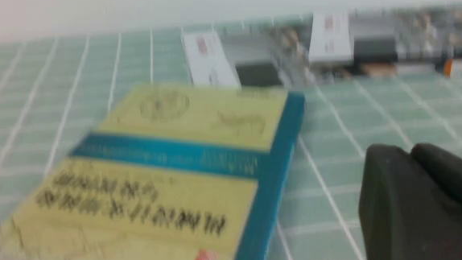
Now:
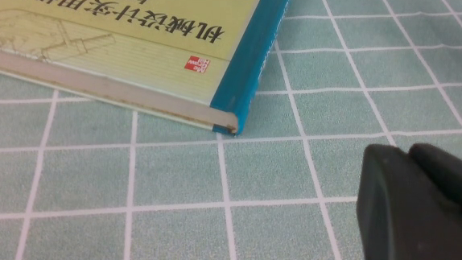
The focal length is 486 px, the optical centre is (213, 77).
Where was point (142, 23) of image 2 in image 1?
[153, 221]
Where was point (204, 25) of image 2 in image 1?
[209, 215]
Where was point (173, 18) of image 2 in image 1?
[181, 212]
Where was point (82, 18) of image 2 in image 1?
[100, 222]
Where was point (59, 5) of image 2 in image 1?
[80, 210]
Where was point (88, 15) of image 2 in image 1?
[106, 218]
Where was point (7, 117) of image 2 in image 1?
out of view
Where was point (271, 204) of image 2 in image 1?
out of view
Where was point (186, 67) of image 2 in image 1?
out of view
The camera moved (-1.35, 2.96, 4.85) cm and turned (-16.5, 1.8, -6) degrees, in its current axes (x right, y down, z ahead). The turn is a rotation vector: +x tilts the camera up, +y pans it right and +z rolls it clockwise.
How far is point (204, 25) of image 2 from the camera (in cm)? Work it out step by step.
Match in image 1: (209, 215)
Lens distortion: small
Without the rotation = (209, 215) rotated by (16.5, -1.8, 6) degrees = (187, 70)
Shift in y = 70 - 25 = 45 px
Pixels from centre = 70 - 77 = -7 px
Depth = (focal length * move down - pixels from centre * move ahead) / shift = (486 * 2.96 - (-7) * 4.85) / 45 = (1438.56 - (-33.95)) / 45 = 1472.51 / 45 = 32.7 cm
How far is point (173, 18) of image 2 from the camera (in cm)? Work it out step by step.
Match in image 1: (181, 212)
Lens distortion: small
Without the rotation = (181, 212) rotated by (16.5, -1.8, 6) degrees = (161, 64)
Shift in y = 64 - 18 = 46 px
Pixels from centre = 64 - 77 = -13 px
Depth = (focal length * move down - pixels from centre * move ahead) / shift = (486 * 2.96 - (-13) * 4.85) / 46 = (1438.56 - (-63.05)) / 46 = 1501.61 / 46 = 32.6 cm
